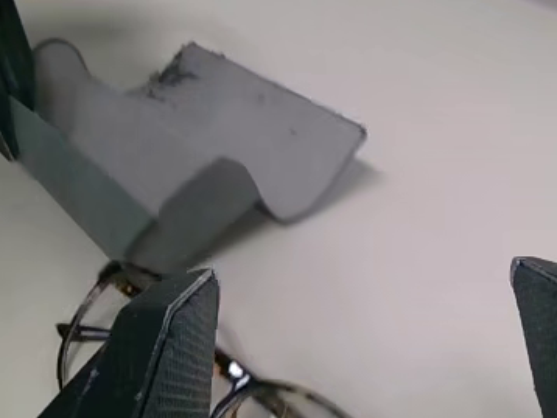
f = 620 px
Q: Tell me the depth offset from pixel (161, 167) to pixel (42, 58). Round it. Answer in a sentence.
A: The depth gap between pixel (161, 167) and the farther pixel (42, 58) is 6 centimeters.
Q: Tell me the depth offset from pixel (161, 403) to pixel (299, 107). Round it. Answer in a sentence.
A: The depth gap between pixel (161, 403) and the farther pixel (299, 107) is 24 centimeters.
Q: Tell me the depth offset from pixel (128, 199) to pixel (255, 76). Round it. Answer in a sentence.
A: The depth gap between pixel (128, 199) and the farther pixel (255, 76) is 10 centimeters.
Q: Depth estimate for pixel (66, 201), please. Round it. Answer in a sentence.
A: The camera sees pixel (66, 201) at a depth of 25 centimeters.
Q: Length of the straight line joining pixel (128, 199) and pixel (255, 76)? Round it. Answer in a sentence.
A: Taking depth into account, pixel (128, 199) and pixel (255, 76) are 13 centimeters apart.
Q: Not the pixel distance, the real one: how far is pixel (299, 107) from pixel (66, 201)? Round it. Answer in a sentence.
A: Taking depth into account, pixel (299, 107) and pixel (66, 201) are 12 centimeters apart.
